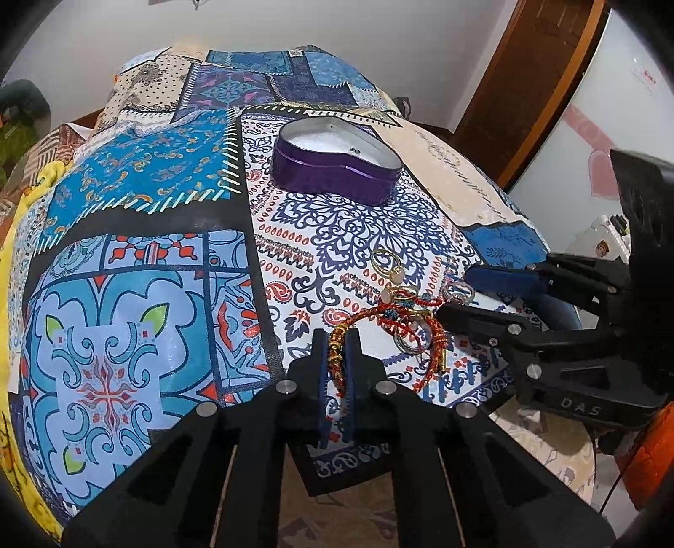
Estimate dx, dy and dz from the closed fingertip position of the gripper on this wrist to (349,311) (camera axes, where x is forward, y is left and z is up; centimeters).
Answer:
(0.3, -0.6, 1.4)

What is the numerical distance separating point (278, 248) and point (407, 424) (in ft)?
0.405

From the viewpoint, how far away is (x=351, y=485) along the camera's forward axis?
77mm

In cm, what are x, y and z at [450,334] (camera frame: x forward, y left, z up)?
(13.5, -6.4, -3.6)

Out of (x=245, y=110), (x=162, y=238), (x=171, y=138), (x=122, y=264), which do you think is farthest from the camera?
(x=245, y=110)

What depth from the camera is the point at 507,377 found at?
0.118m

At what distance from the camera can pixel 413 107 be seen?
1.647 m

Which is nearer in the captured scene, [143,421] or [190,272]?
[143,421]

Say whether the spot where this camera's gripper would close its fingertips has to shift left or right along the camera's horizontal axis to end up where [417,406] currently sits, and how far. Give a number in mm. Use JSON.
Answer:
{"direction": "right", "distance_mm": 25}

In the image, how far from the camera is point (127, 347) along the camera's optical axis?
91mm

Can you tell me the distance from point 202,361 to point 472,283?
169 millimetres

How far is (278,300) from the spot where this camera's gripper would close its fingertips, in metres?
0.038

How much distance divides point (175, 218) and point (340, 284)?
0.116 m

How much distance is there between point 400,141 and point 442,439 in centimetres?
33.9

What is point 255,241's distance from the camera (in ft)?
0.523

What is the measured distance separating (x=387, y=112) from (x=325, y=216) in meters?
0.515

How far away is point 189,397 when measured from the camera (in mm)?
94

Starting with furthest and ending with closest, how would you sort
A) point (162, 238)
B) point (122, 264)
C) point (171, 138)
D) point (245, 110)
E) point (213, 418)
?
point (245, 110)
point (171, 138)
point (162, 238)
point (122, 264)
point (213, 418)

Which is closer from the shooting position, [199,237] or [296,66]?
[199,237]

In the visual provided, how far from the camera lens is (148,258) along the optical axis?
11.6cm

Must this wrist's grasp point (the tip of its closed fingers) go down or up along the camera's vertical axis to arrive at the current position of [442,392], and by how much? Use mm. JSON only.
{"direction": "down", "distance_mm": 25}

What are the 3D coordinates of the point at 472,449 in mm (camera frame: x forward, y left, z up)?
(49, -35, -46)

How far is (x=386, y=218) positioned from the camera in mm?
189

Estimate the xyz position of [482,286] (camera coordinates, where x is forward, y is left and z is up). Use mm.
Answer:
(155, -96, -10)

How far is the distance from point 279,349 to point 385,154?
6.74 inches

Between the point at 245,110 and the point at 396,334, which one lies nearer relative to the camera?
the point at 396,334

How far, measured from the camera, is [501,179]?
3.369 ft
